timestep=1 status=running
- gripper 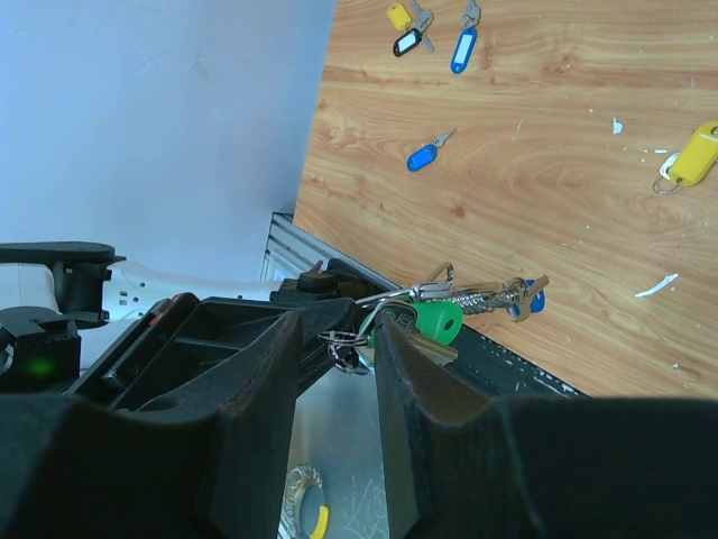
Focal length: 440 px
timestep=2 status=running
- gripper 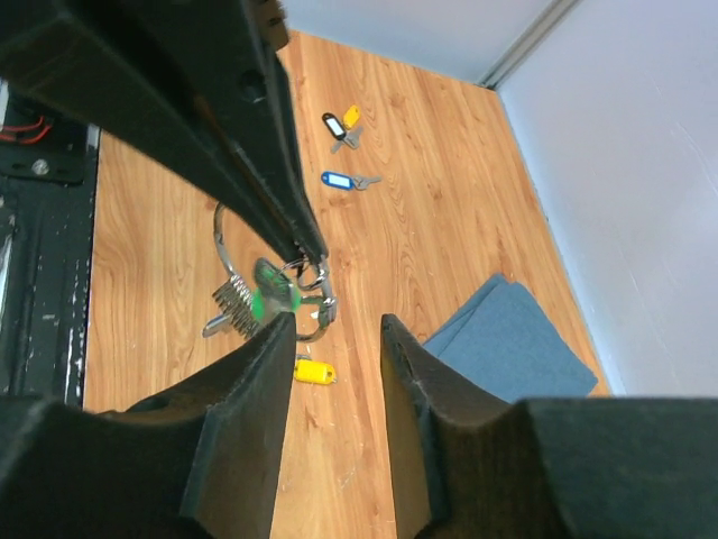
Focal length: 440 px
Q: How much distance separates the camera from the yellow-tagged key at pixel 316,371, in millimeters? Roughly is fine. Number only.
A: 466
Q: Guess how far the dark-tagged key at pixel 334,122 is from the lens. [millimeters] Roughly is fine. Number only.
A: 644
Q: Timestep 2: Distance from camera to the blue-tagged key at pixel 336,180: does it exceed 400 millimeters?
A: Yes
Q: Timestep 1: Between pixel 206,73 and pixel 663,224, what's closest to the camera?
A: pixel 663,224
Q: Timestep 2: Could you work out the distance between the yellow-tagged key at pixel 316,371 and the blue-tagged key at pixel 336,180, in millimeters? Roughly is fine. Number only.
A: 268
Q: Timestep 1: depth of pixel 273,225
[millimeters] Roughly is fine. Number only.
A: 829
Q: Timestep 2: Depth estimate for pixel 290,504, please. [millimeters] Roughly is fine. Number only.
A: 407
